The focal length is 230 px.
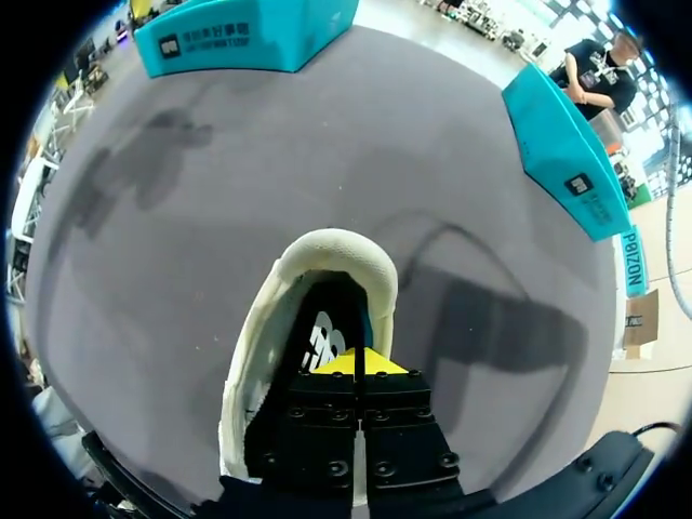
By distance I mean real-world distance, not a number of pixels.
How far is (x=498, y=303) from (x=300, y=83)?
38.2 cm

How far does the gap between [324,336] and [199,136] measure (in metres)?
0.26

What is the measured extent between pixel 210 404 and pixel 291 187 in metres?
0.22

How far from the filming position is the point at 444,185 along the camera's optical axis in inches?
9.53

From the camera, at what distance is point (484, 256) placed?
0.778 ft

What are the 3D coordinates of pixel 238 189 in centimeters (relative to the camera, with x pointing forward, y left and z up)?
(18.6, 11.7, 7.3)

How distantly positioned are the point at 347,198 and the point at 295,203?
1.93 inches

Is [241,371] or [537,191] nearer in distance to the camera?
[241,371]

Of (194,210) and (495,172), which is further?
(495,172)

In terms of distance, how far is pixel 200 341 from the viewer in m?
0.15

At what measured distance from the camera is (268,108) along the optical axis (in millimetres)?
211

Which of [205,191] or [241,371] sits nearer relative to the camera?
[241,371]

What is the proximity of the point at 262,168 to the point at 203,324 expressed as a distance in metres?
0.16

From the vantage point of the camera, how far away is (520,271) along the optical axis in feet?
0.82

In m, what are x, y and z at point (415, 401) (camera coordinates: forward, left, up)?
(0.070, -0.020, -0.049)

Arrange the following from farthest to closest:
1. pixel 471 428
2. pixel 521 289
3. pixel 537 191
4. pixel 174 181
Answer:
1. pixel 537 191
2. pixel 521 289
3. pixel 471 428
4. pixel 174 181

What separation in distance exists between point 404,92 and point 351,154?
0.17 metres

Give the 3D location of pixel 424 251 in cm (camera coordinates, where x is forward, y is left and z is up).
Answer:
(21.8, -6.3, 1.4)

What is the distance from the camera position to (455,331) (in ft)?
0.69

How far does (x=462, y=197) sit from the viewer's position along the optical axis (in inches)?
9.66

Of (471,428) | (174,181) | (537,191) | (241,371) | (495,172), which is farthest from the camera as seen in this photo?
(537,191)

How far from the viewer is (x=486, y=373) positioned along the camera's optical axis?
21.2 cm

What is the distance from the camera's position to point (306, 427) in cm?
5.8
